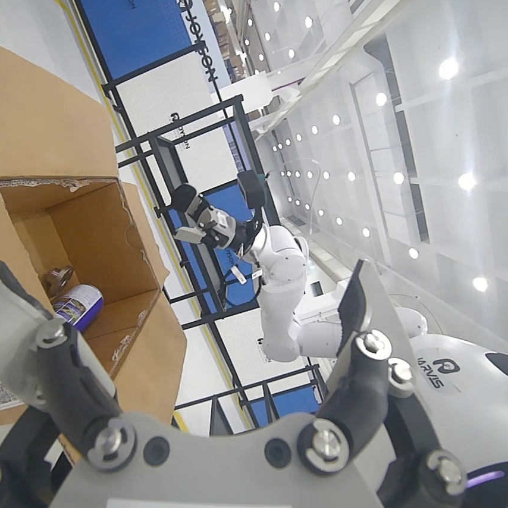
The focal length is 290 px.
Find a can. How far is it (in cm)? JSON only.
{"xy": [78, 305], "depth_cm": 44.3}
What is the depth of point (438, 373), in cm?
41.0
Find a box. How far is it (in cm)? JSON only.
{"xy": [35, 231], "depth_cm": 48.6}
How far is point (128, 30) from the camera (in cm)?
279.0
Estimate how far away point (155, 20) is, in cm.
276.7
